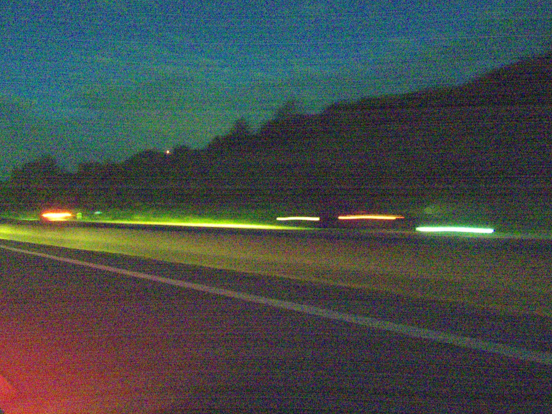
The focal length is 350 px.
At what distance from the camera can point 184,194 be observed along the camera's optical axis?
46.1 m

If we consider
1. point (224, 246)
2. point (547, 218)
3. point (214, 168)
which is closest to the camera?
point (224, 246)

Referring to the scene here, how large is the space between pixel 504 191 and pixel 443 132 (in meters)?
11.3

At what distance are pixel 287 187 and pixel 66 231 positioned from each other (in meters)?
24.3

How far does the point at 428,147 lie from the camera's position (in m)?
34.3

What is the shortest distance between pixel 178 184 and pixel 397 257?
170 ft

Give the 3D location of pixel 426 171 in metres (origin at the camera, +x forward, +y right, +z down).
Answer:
(29.02, 11.79, -2.71)

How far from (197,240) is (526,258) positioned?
22.4 feet

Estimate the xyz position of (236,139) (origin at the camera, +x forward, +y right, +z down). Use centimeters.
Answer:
(5340, -604, -1011)

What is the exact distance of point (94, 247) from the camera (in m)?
12.5

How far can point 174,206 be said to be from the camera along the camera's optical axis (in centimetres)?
4678

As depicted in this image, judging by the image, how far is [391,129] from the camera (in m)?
41.4

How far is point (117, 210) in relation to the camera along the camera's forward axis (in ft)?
181

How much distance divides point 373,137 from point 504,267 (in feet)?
123

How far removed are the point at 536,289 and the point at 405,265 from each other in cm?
170

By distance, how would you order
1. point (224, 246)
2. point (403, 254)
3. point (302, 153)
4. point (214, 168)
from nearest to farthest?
point (403, 254) < point (224, 246) < point (302, 153) < point (214, 168)

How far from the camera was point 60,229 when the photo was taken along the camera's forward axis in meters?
14.3

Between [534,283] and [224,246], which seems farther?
[224,246]

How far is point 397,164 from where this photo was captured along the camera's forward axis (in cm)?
3387

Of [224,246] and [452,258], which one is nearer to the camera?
[452,258]

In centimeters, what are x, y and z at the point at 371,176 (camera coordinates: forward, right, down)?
(3415, 895, -278)

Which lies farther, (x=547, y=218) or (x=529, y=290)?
(x=547, y=218)

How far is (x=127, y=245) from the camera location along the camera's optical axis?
36.9 feet
